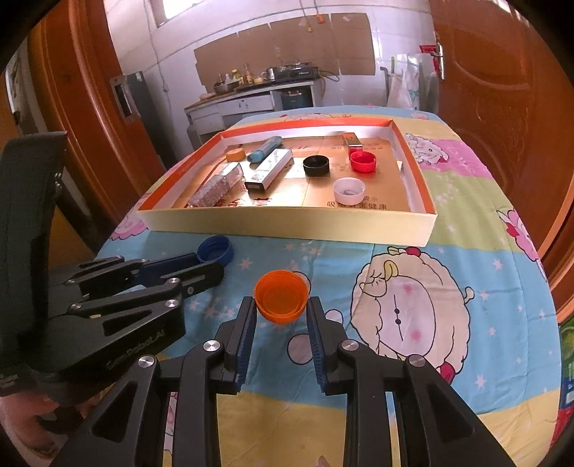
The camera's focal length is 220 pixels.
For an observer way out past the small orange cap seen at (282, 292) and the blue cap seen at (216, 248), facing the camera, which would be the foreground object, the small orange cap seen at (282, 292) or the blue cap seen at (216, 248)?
the blue cap

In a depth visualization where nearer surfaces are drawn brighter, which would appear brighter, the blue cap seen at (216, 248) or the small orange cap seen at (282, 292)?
the small orange cap

